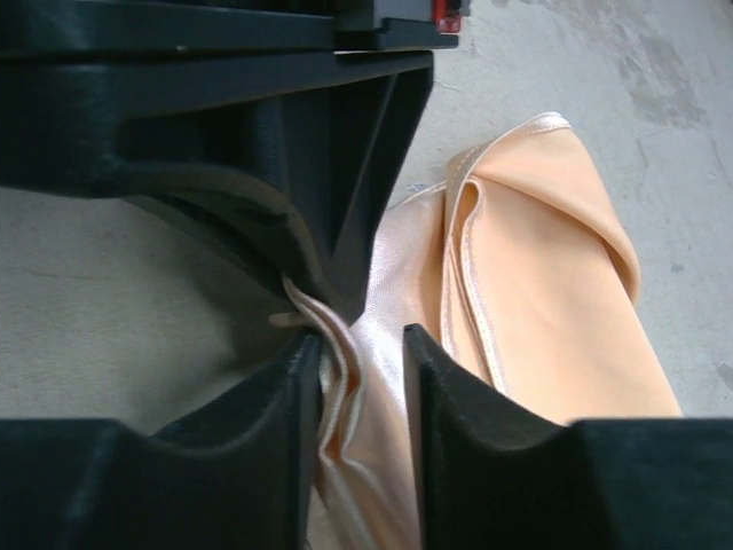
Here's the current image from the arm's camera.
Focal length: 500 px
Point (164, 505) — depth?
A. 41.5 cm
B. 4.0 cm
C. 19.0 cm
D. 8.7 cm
B. 4.0 cm

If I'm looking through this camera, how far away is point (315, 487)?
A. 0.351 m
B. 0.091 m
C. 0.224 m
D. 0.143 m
D. 0.143 m

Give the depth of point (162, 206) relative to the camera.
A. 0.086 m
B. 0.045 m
A. 0.086 m

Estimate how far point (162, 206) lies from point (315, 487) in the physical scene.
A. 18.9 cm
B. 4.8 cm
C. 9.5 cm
C. 9.5 cm

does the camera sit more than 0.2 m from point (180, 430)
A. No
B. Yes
A. No

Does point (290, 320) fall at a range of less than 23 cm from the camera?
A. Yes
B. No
A. Yes

